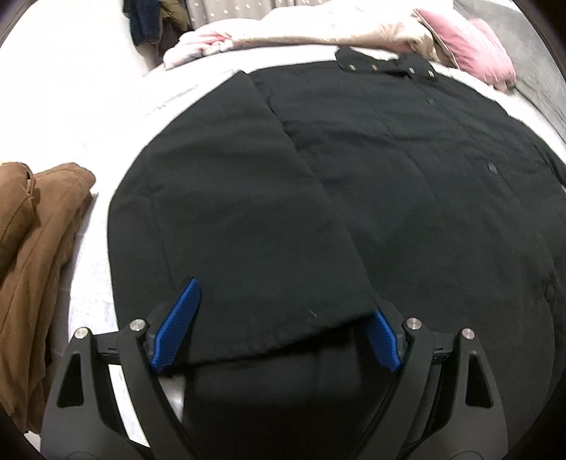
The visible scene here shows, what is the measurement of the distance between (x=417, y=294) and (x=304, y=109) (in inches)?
8.65

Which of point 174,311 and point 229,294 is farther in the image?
point 229,294

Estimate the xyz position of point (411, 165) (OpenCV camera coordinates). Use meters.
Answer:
(0.122, -0.054, 0.165)

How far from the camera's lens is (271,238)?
0.372ft

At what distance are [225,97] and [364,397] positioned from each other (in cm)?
28.0

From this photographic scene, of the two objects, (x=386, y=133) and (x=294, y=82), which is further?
(x=294, y=82)

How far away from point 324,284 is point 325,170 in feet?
0.345

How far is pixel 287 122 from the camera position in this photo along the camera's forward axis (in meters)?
0.210

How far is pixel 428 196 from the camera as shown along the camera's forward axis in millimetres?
143

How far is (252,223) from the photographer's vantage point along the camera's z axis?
0.120m

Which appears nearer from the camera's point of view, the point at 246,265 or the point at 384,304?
the point at 384,304

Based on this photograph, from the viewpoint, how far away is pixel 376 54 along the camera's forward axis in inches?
18.48

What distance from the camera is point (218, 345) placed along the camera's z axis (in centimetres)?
8.9

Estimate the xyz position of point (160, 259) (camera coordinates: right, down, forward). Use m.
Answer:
(-0.073, 0.022, 0.123)

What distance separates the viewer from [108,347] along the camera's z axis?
54mm

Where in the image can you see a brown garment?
(32, 255)

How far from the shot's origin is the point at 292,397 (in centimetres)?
8.5

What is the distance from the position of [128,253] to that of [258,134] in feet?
0.433
